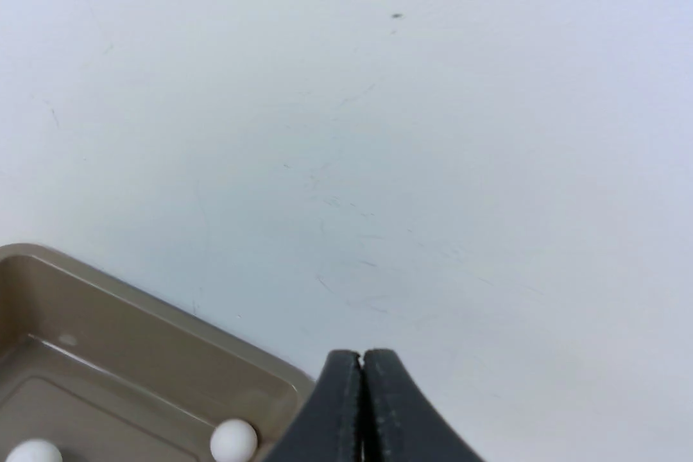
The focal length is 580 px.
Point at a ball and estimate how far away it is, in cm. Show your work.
Location: (234, 440)
Edges: (210, 440), (257, 440)
Size in pixels = 257 - 210 = 47 px
Physical size ≈ 3.9 cm
Depth = focal length * physical size / size in pixels = 580 * 3.9 / 47 = 48.1 cm
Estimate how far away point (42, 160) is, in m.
0.436
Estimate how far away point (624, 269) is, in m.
0.328
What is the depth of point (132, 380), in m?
0.530
